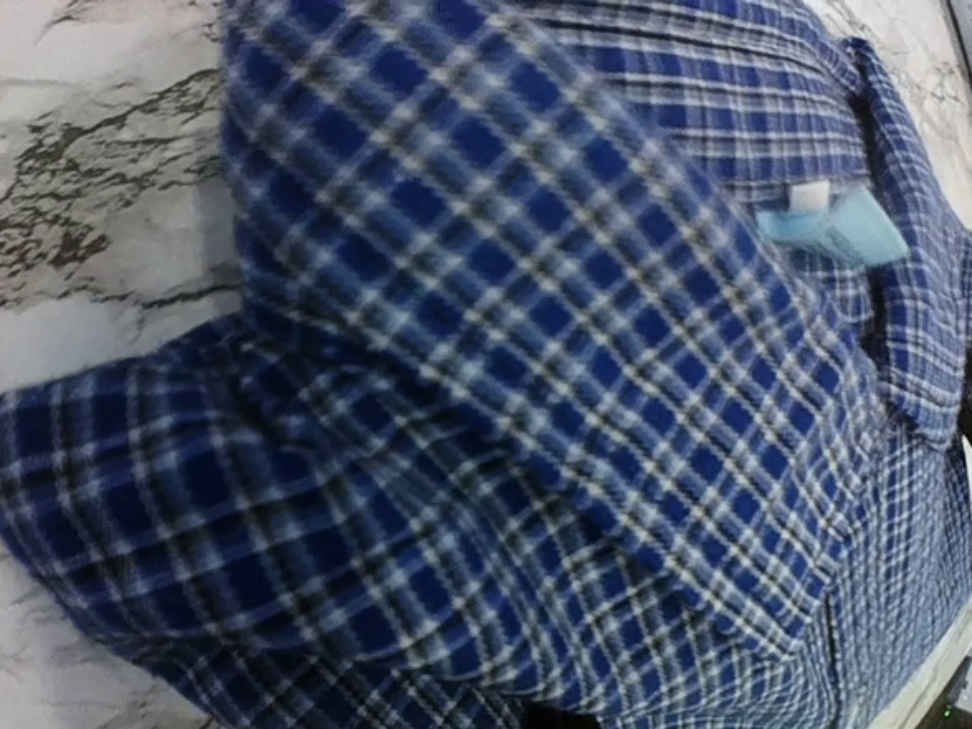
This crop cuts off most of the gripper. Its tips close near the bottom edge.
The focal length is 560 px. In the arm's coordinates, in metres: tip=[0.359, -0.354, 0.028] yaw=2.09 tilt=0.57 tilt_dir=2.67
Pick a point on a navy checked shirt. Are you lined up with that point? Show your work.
Navy checked shirt: at (526, 433)
Where the gripper would land: (496, 698)
Error right in the image: about 0.006 m
Error up in the image: about 0.048 m
Image right, in the arm's axes = (cos(yaw), sin(yaw)) = (cos(2.09), sin(2.09)) = (-0.496, 0.868)
Image up, in the arm's axes = (-sin(yaw), cos(yaw)) = (-0.868, -0.496)
Move = error right * image right + error up * image up = 0.006 * (-0.496, 0.868) + 0.048 * (-0.868, -0.496) = (-0.045, -0.019) m
New position = tip + move = (0.359, -0.354) + (-0.045, -0.019) = (0.314, -0.373) m
Length of the move = sqrt((-0.045)^2 + (-0.019)^2) = 0.049 m
Lined up (within 0.02 m)? 0.049 >= 0.02, so no
